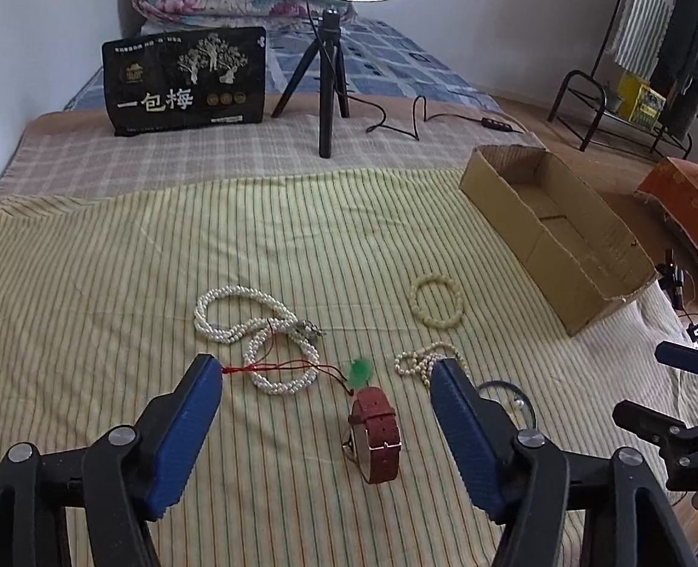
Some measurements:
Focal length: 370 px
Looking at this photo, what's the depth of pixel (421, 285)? 35.6 centimeters.
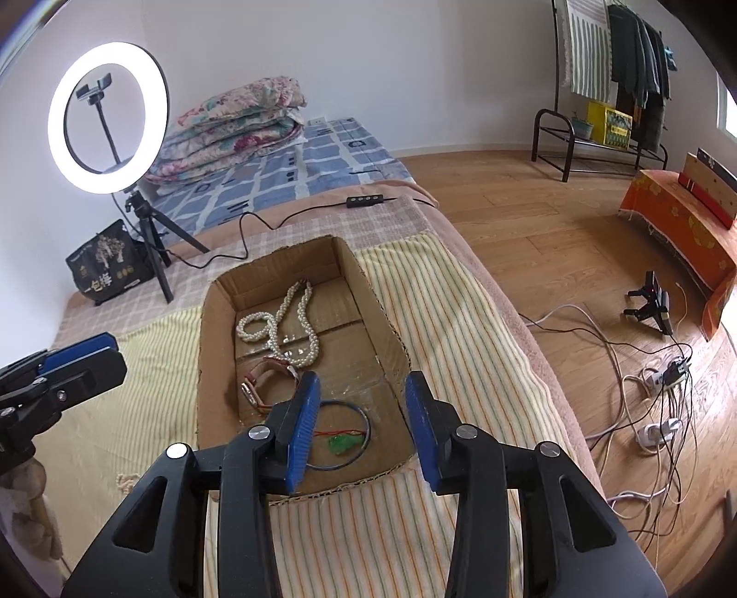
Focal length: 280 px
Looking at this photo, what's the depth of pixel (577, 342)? 58.5 centimeters.
